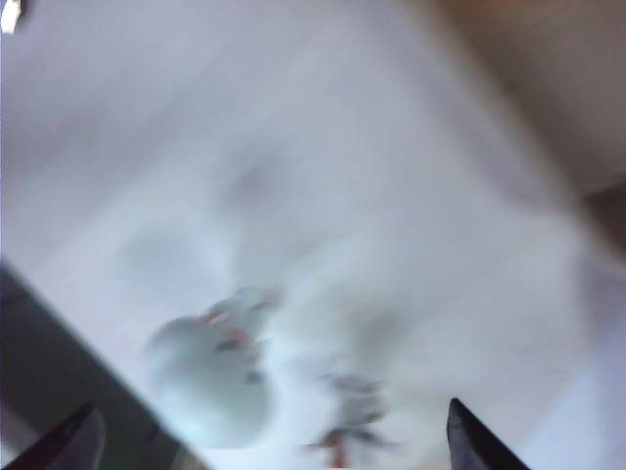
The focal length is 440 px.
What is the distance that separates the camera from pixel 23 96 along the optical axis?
0.223 metres

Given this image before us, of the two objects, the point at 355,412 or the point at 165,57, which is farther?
the point at 355,412

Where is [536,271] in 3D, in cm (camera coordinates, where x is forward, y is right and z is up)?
(22.2, 10.8, -1.9)

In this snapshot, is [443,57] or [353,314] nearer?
[443,57]

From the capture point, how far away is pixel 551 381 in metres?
0.236

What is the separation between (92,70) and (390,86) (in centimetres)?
14.4

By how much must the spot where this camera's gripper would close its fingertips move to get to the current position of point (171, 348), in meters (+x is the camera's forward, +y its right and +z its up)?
(0.068, -0.045, -0.005)

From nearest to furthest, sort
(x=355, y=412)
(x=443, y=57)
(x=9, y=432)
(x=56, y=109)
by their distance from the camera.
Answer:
(x=443, y=57) → (x=56, y=109) → (x=355, y=412) → (x=9, y=432)

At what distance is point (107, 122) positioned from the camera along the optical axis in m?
0.223

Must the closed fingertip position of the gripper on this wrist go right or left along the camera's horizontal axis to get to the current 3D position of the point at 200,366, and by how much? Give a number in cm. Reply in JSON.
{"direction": "left", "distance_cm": 3.3}

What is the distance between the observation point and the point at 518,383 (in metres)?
0.238

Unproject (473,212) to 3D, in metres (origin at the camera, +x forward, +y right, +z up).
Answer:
(0.218, 0.076, 0.010)

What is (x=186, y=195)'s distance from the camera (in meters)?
0.228

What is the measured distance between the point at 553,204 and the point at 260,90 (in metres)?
0.150

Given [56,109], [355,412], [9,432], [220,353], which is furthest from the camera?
[9,432]

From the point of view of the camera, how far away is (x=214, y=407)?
158mm

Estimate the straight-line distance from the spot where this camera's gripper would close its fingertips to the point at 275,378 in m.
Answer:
0.162

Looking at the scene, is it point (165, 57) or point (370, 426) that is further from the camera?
point (370, 426)

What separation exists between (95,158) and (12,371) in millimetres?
173

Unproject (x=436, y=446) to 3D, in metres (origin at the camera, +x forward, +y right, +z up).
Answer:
(0.252, 0.067, -0.120)

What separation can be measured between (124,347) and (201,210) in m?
0.095

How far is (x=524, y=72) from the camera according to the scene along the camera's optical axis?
0.201 meters

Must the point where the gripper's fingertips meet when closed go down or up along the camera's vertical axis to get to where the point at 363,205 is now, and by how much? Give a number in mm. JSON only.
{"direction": "up", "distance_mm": 51}

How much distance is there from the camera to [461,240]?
222mm

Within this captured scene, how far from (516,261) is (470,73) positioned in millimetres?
93

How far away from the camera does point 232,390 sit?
161mm

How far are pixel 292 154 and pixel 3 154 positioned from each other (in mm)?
152
